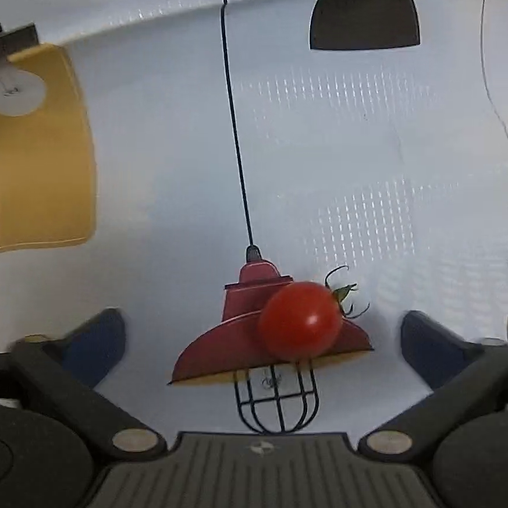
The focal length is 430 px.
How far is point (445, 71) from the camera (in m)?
0.204
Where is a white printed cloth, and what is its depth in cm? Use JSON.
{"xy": [334, 146], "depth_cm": 19.7}
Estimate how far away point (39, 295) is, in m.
0.176
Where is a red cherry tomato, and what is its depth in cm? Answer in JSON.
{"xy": [301, 320], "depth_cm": 15.1}
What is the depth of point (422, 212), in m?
0.190
